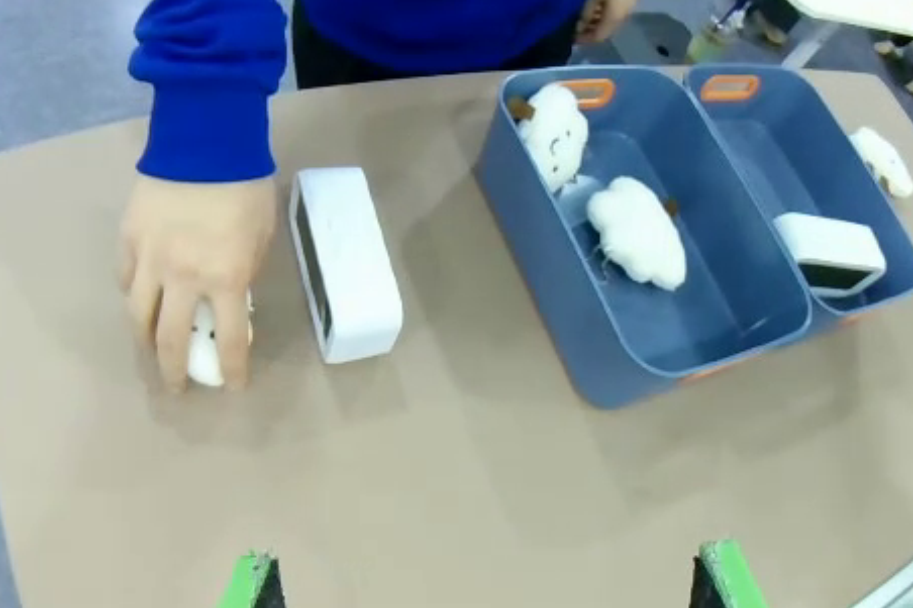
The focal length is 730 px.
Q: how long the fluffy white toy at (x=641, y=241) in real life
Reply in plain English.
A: Approximately 10.0 cm.
